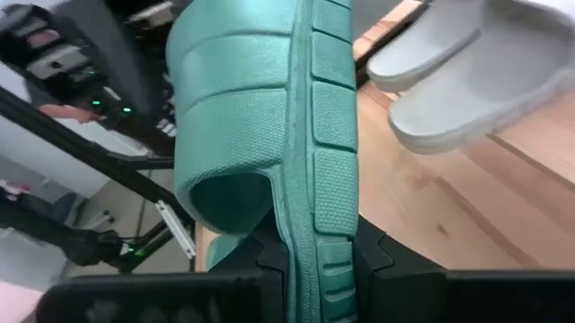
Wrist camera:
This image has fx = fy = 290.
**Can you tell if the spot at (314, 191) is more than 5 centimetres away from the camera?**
yes

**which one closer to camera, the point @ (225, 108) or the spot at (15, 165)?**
point @ (225, 108)

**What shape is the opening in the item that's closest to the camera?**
It is a rounded, arch-like opening.

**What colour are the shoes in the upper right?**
Light grey or off-white

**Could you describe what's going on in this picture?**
A dark gripper at the bottom of the view is holding up a slipper in front of the camera. Behind it is a wooden surface with more footwear on it, and blurry black equipment stands on the left. The whole view is tilted.

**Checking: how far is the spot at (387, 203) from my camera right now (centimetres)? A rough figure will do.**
44

